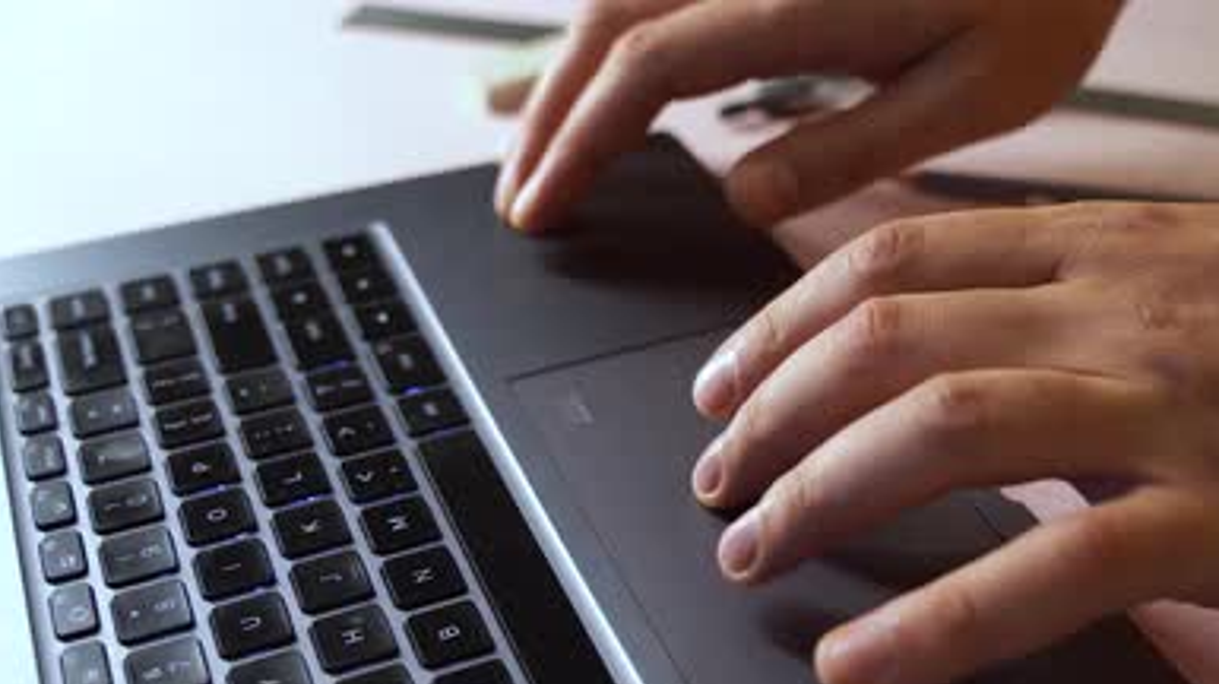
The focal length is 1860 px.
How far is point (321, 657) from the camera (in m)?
0.39
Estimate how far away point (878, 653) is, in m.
0.37
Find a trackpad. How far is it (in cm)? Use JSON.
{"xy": [675, 533], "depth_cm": 42.1}
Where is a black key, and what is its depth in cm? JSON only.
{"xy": [533, 606], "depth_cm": 40.2}
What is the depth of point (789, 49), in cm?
55.5
